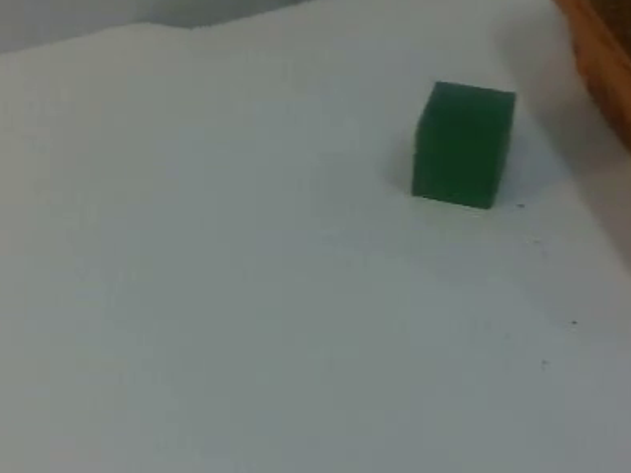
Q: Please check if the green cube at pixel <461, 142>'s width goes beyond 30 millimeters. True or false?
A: True
